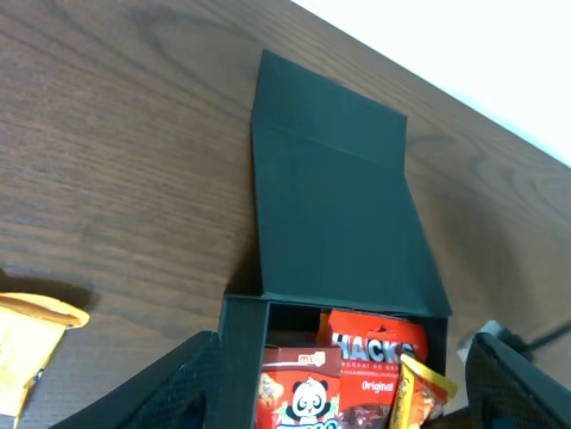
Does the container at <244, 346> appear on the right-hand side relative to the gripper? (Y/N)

N

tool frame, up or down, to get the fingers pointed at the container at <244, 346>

Shift down.

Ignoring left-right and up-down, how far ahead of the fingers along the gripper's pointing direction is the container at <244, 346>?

Close to 14.0 cm.

